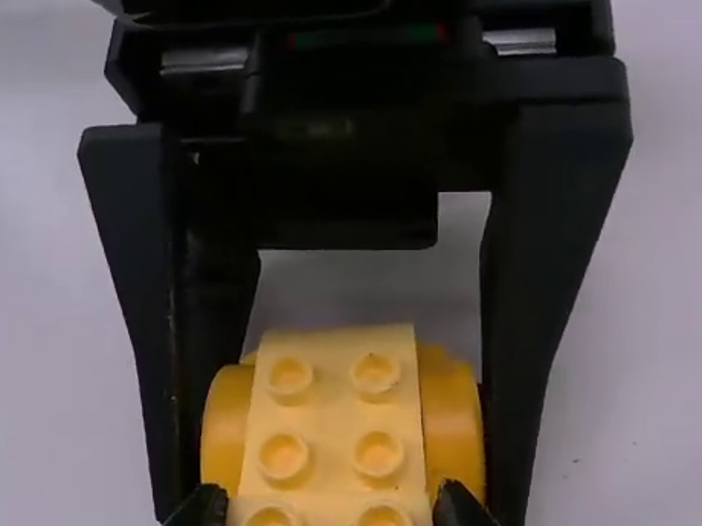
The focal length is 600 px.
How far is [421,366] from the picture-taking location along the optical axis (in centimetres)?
11.4

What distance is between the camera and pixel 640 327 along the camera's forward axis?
6.43 inches

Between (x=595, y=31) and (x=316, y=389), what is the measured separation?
0.081 m

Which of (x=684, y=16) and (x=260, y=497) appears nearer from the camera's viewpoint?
(x=260, y=497)

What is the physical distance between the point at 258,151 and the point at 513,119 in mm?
48

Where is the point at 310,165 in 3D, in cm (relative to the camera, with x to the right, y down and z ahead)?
(-0.8, -2.0, 12.2)

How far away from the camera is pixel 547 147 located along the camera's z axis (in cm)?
9.9

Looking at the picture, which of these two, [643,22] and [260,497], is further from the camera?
[643,22]

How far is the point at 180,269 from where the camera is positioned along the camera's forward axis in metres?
0.115

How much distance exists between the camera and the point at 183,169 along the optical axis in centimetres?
11.5

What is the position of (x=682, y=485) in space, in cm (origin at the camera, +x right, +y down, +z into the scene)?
(7.4, 5.0, 13.3)

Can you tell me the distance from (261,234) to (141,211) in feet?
0.137

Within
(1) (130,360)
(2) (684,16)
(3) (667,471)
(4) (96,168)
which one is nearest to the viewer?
(4) (96,168)

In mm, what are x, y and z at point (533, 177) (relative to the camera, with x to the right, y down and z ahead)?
(30, -14, 100)

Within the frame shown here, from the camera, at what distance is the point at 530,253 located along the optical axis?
0.338 feet

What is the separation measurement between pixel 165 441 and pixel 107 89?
0.219 meters

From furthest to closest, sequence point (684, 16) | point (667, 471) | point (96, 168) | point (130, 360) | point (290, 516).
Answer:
point (684, 16)
point (130, 360)
point (667, 471)
point (96, 168)
point (290, 516)

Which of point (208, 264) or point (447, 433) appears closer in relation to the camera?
point (447, 433)

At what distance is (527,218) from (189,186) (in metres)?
0.064

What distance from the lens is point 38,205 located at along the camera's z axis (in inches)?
8.82

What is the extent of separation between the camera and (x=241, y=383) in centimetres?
11.6

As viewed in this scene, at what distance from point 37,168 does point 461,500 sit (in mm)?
226

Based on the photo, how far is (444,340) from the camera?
0.543ft
